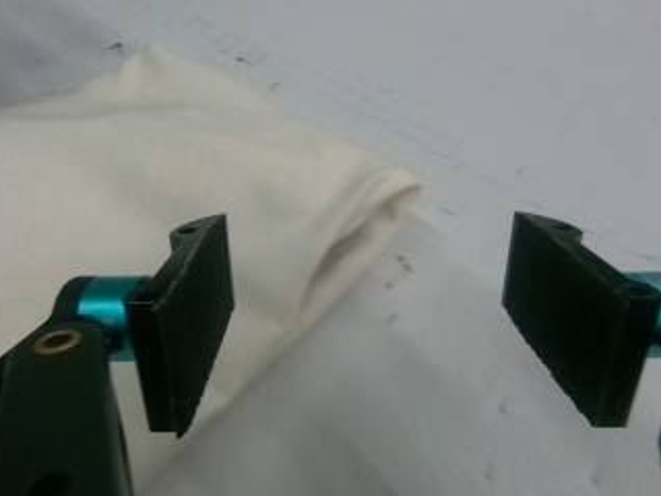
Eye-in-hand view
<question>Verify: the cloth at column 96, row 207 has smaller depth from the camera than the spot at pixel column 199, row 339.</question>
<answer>no</answer>
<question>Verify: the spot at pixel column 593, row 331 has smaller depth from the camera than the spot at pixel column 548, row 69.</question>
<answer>yes</answer>
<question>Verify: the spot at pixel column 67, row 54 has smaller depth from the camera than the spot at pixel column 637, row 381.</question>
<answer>no</answer>
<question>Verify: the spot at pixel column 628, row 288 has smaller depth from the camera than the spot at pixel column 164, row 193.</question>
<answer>yes</answer>
